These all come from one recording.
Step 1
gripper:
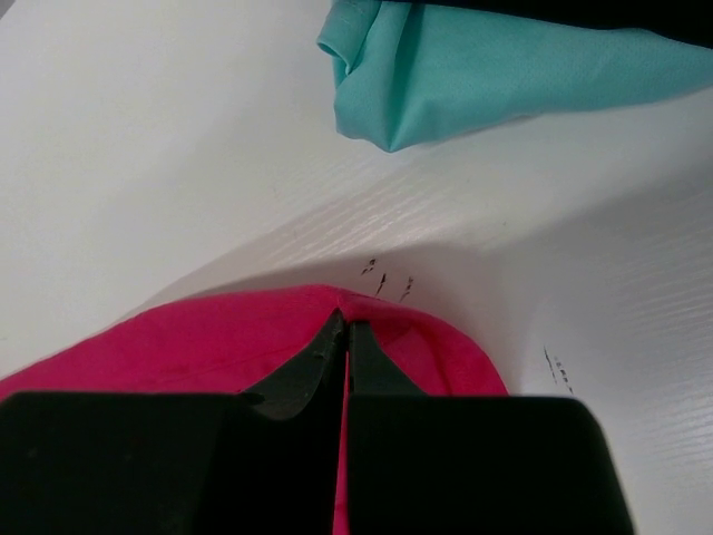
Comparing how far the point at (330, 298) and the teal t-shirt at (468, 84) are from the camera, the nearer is the teal t-shirt at (468, 84).
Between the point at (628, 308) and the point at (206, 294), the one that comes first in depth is the point at (628, 308).
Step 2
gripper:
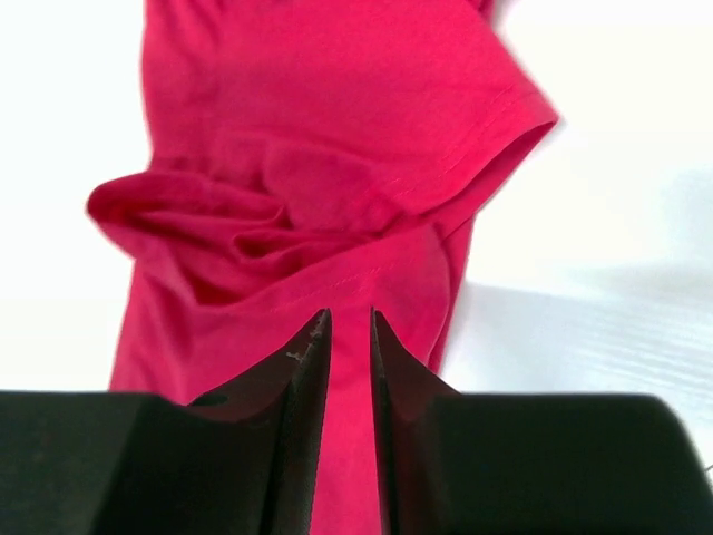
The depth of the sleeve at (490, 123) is 19cm.
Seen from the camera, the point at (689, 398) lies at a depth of 19cm.
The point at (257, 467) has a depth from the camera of 6cm.
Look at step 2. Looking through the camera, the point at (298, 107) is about 23cm away.
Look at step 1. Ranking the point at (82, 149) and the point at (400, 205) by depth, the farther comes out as the point at (82, 149).
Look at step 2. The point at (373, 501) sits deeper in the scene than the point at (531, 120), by 5cm.
